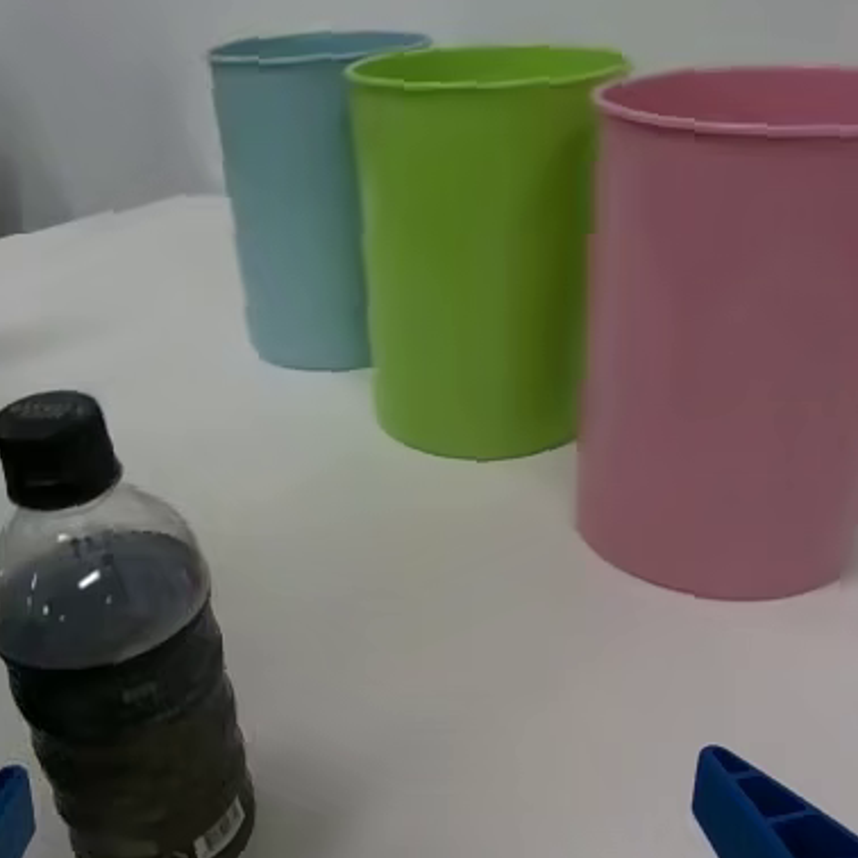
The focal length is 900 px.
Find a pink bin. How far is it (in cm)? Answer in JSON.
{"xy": [752, 305], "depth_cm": 35.9}
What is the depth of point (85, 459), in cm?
24.1
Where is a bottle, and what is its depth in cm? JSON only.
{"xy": [112, 643], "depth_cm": 25.3}
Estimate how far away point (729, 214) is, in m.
0.344
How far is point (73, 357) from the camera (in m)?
0.742
